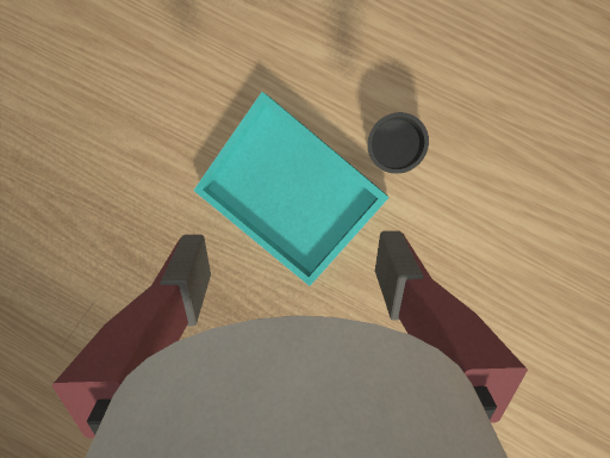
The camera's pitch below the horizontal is 75 deg.
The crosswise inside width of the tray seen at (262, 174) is 6 cm.
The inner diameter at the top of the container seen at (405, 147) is 3 cm.
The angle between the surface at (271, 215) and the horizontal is 0 deg.
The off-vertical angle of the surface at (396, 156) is 90 deg.
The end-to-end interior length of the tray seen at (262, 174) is 8 cm.
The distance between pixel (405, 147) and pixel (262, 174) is 8 cm.
